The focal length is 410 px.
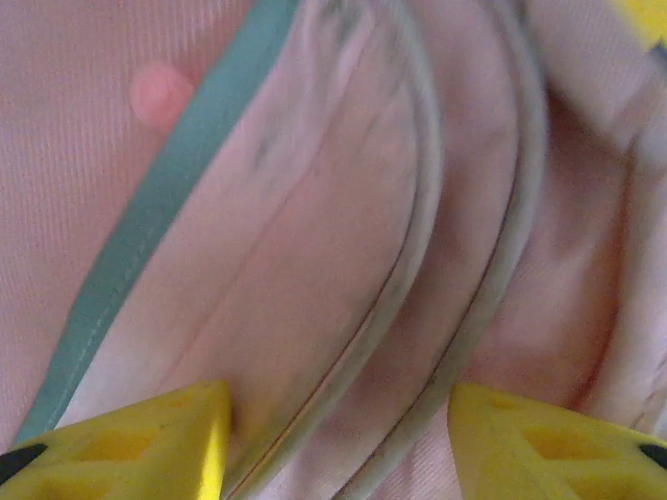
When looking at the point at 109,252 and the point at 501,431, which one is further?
the point at 109,252

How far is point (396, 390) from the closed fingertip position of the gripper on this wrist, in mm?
15

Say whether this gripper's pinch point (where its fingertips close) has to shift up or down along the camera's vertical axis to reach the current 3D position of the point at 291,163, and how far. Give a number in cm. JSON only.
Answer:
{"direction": "up", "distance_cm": 5.5}

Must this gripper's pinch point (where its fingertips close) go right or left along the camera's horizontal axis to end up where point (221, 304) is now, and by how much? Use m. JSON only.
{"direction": "left", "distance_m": 0.029}

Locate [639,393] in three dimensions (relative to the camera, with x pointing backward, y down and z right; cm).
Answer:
(-8.9, 3.1, 6.7)

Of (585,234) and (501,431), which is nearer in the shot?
(501,431)

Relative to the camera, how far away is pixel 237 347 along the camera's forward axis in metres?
0.099

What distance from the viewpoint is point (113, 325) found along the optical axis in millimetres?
106

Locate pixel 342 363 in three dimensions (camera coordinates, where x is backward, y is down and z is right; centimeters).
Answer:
(-9.4, 2.5, 0.2)

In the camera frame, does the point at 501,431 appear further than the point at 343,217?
No

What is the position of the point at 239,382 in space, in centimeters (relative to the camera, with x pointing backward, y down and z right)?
(-9.7, 3.1, -2.2)

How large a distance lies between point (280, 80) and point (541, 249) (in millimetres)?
73

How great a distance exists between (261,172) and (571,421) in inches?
3.21

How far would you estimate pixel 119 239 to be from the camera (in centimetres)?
10.6

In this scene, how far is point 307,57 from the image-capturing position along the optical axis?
9.5 centimetres

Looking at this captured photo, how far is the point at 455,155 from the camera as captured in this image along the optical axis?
0.310 feet

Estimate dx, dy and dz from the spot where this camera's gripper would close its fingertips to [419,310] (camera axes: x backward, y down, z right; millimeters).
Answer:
(-3, -20, 19)

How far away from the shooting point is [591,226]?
0.094 m

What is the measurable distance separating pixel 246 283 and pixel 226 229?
0.56 inches

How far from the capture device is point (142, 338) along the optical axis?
0.105 metres

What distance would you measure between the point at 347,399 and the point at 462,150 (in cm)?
6.4

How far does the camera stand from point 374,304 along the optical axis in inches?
3.67

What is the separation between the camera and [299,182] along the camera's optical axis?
98 mm

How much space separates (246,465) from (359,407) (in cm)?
2.9
